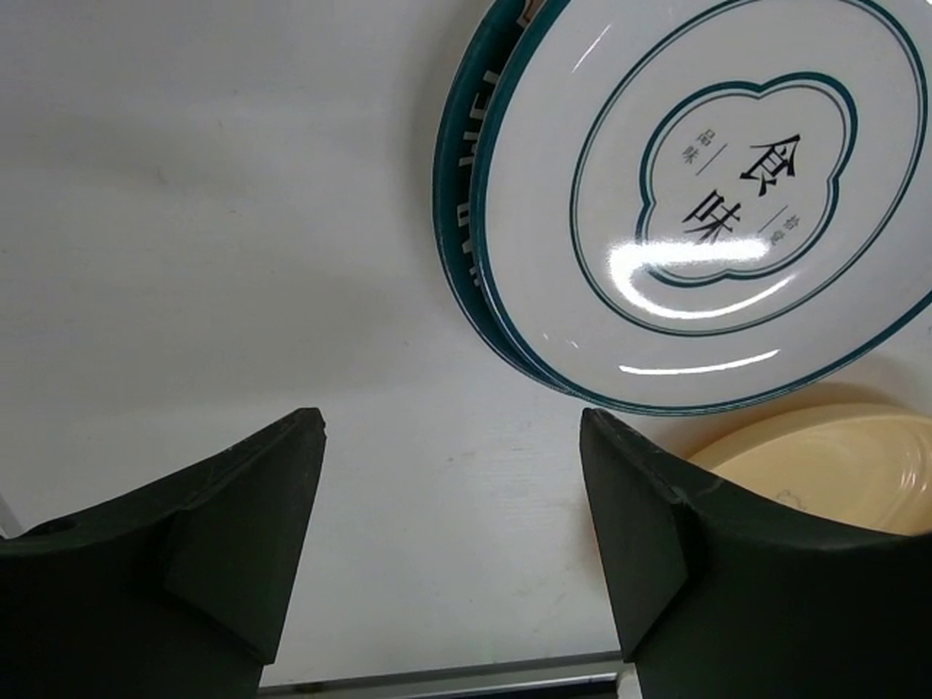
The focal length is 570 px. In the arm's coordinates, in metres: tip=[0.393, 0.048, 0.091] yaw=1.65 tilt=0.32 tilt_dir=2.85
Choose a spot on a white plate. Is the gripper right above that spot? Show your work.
White plate: at (704, 175)
Where the gripper would land: (430, 290)
Gap right in the picture: about 0.089 m
Gap up in the picture: about 0.043 m
Picture right, in the arm's axes = (cos(yaw), sin(yaw)) = (cos(1.65), sin(1.65)) = (-0.079, 0.997)
Picture up, in the arm's axes = (-sin(yaw), cos(yaw)) = (-0.997, -0.079)
Move = gap right * picture right + gap up * picture up = 0.089 * (-0.079, 0.997) + 0.043 * (-0.997, -0.079) = (-0.050, 0.085) m
Target = tip + move = (0.393, 0.048) + (-0.050, 0.085) = (0.343, 0.133) m
Distance to move = sqrt((-0.050)^2 + 0.085^2) = 0.099 m
Lined up (within 0.02 m)? 0.099 >= 0.02, so no
